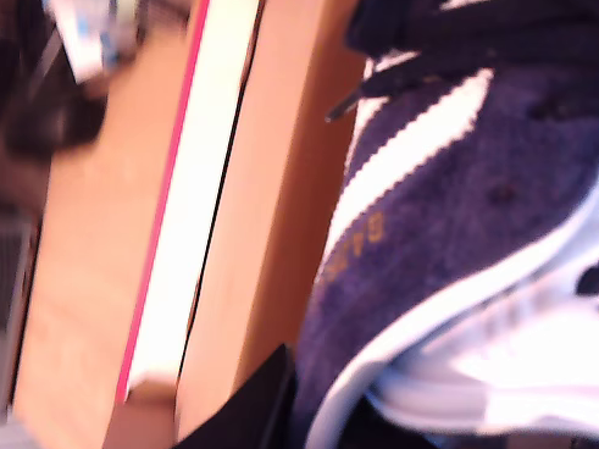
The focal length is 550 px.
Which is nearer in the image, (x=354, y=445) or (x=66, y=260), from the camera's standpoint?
(x=354, y=445)

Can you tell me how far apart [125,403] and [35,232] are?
347 millimetres

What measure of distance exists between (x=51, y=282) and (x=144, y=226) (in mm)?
176

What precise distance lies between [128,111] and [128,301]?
0.628 ft

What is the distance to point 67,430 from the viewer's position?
51.3 centimetres

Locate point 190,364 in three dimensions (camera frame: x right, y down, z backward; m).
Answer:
(-0.074, 0.095, -0.373)

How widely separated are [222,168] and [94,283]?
22.4 cm

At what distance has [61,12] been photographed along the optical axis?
0.54 meters

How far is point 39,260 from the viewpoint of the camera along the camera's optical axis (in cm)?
62.8

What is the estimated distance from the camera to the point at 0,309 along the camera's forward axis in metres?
0.65

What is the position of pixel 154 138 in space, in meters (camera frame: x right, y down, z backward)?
(-0.132, -0.079, -0.508)

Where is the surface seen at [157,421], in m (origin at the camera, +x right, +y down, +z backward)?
(-0.093, 0.130, -0.361)

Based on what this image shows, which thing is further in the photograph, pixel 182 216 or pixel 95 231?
pixel 95 231

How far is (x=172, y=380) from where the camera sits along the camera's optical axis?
0.39m

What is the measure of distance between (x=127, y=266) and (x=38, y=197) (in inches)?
9.00

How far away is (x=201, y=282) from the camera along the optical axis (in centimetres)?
38.6

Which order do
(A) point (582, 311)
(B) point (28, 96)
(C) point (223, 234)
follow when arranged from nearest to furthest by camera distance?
(A) point (582, 311) → (C) point (223, 234) → (B) point (28, 96)

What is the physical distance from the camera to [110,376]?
481 millimetres

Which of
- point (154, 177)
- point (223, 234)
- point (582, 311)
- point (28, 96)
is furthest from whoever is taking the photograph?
point (28, 96)

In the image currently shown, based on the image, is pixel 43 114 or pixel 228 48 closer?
pixel 228 48

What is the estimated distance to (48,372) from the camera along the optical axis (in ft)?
1.85

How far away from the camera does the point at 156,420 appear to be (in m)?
0.36

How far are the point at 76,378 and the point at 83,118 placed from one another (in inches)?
10.17
